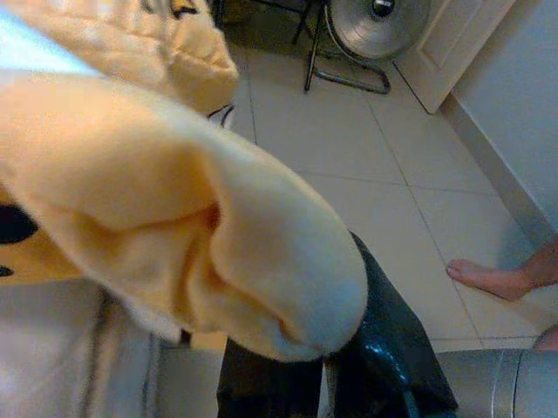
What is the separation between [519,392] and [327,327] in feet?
1.043

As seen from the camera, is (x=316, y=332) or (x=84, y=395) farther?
(x=84, y=395)

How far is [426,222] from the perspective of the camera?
3.479ft

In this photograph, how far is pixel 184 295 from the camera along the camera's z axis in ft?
0.202

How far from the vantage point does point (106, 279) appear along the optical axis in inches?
2.46

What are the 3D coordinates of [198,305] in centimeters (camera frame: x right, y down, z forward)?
(-1.4, 1.6, 6.0)

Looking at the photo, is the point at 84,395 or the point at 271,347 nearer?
the point at 271,347

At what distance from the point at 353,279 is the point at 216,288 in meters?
0.023

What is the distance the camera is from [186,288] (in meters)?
0.061

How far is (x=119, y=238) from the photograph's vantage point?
60mm

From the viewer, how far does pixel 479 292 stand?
96.2 centimetres

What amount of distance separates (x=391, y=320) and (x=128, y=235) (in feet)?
0.156

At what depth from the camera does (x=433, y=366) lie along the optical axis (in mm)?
61

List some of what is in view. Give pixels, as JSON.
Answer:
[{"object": "fan", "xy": [375, 22]}, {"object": "fabric", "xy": [175, 218]}]

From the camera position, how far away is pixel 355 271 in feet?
0.198

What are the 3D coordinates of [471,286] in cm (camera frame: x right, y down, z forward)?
(51.6, 20.6, 96.3)

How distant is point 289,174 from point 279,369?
35mm
